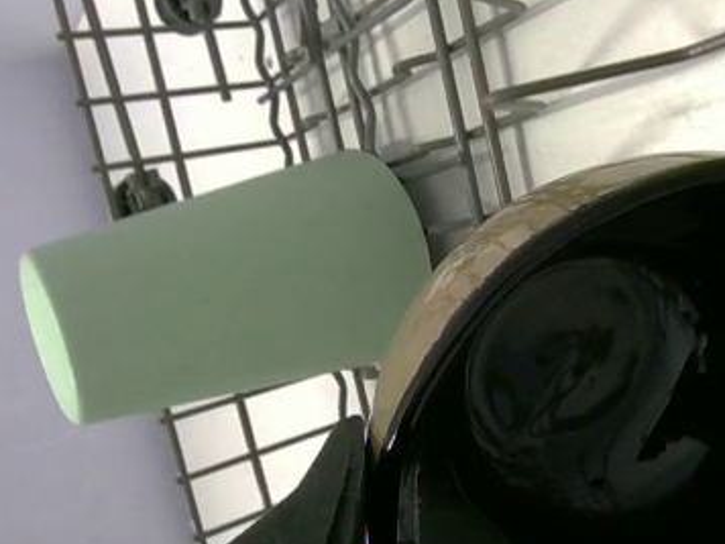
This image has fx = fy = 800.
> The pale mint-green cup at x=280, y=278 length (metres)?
roughly 0.134 m
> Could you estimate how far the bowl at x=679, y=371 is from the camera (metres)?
roughly 0.180 m
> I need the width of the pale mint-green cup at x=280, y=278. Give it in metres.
roughly 0.066 m
